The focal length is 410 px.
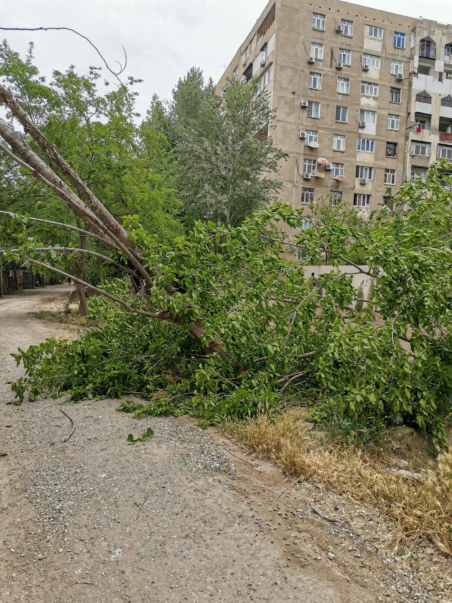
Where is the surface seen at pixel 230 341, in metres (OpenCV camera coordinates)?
(0.05, 0.49, 4.96)

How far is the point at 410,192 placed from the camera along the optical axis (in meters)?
5.37

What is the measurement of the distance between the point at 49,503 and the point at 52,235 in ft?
44.2

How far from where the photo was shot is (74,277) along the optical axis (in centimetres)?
506

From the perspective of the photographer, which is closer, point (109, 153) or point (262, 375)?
point (262, 375)

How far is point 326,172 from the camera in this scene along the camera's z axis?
27578 millimetres

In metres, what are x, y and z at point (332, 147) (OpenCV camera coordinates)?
(7.25, -10.44, 27.69)

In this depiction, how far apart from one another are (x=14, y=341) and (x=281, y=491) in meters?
8.87

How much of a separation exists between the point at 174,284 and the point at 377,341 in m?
2.89

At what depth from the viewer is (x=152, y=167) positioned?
830 inches

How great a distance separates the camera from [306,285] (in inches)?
228

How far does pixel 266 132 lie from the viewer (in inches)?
1043

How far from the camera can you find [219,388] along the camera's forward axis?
518 cm

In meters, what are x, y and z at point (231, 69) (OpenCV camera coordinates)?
(0.46, -20.76, 36.44)

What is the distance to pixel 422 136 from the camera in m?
29.7

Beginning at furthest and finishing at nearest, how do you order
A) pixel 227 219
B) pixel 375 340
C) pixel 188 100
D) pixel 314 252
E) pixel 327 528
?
pixel 188 100 → pixel 227 219 → pixel 314 252 → pixel 375 340 → pixel 327 528

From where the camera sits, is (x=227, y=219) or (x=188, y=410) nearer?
(x=188, y=410)

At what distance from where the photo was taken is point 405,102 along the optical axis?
29344 mm

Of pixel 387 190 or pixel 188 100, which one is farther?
pixel 188 100

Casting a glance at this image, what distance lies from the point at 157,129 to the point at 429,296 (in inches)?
1030

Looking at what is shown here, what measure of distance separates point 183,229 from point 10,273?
18420 mm

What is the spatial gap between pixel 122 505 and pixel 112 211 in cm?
1327

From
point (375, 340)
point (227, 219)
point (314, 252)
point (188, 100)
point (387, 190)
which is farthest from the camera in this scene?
point (188, 100)
